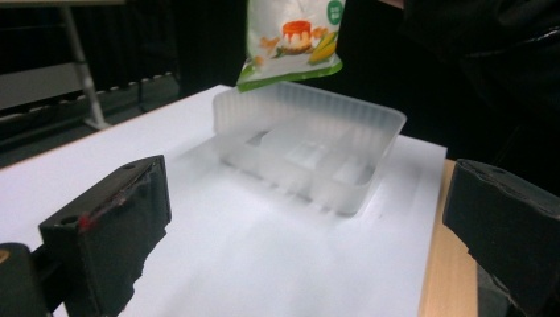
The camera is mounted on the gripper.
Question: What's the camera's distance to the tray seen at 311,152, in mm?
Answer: 458 millimetres

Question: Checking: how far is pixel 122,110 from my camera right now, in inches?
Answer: 80.0 inches

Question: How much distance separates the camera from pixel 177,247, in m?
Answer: 0.291 metres

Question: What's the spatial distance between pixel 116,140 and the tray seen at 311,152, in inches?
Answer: 12.2 inches

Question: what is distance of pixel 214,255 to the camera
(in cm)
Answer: 28.6 centimetres

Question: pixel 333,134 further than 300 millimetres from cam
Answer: Yes

